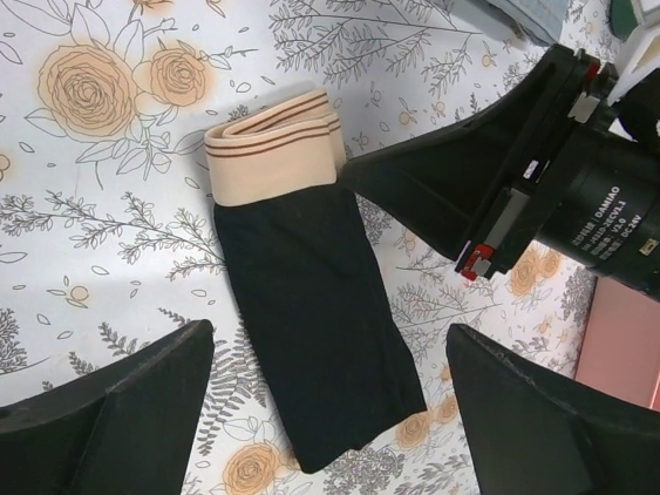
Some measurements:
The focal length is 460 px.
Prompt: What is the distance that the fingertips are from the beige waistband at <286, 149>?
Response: roughly 0.118 meters

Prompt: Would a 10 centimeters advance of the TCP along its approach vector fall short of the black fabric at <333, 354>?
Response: no

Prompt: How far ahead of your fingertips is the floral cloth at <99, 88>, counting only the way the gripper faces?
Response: roughly 0.113 meters

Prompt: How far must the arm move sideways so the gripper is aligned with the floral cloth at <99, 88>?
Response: 0.104 meters to the left

